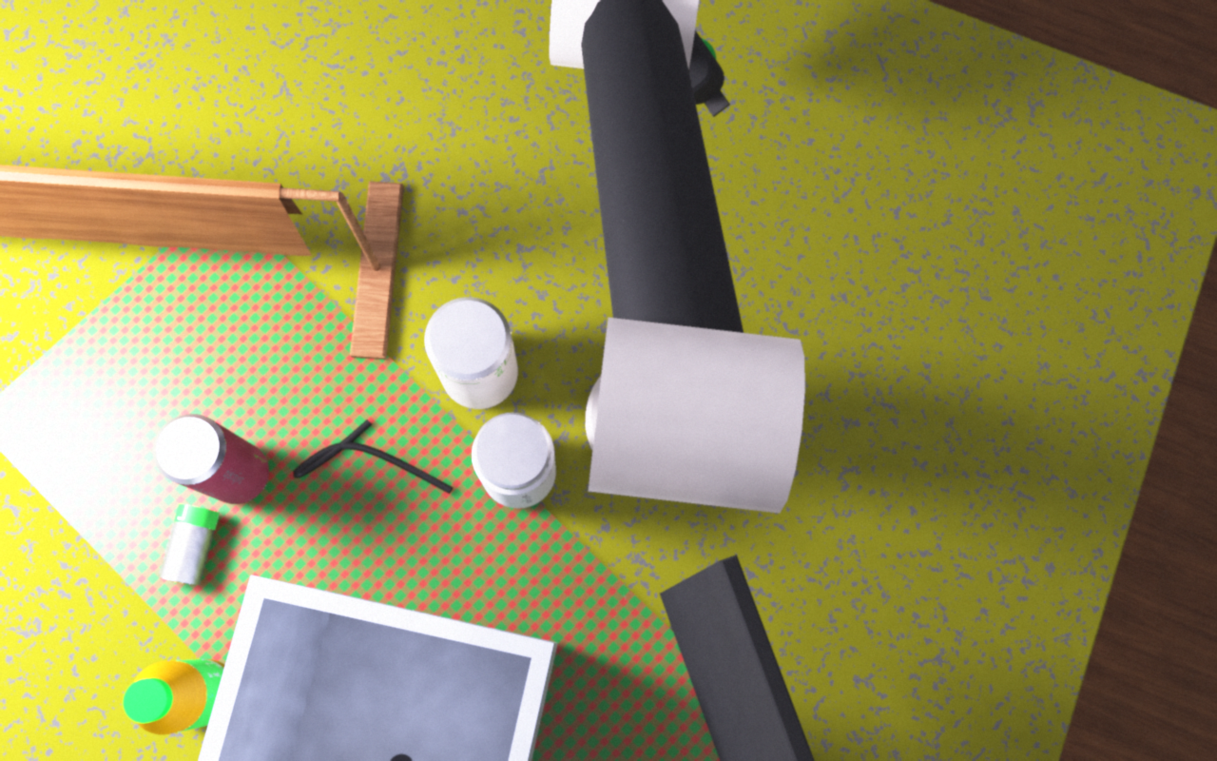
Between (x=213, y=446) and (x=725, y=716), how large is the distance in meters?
0.425

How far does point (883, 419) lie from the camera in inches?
39.86

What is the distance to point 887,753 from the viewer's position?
95.1 cm

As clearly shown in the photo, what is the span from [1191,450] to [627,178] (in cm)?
153.4

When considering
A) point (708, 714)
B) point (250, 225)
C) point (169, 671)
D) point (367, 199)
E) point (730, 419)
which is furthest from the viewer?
point (367, 199)

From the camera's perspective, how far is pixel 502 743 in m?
0.940

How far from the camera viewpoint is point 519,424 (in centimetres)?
88.0

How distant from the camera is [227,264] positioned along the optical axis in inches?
40.29

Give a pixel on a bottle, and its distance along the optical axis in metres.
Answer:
[174,695], 0.830 metres

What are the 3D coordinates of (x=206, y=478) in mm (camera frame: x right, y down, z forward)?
(-294, 71, 852)

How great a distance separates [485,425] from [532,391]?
13.4 centimetres

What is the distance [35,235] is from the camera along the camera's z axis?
0.947 m

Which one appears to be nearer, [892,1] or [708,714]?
[708,714]

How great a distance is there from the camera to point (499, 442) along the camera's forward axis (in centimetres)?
87.6

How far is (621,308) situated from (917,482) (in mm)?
504

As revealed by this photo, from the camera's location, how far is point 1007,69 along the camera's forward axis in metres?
1.089

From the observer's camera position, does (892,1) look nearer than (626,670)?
No

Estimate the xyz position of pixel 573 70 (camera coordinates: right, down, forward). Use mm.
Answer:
(-32, -286, 1076)
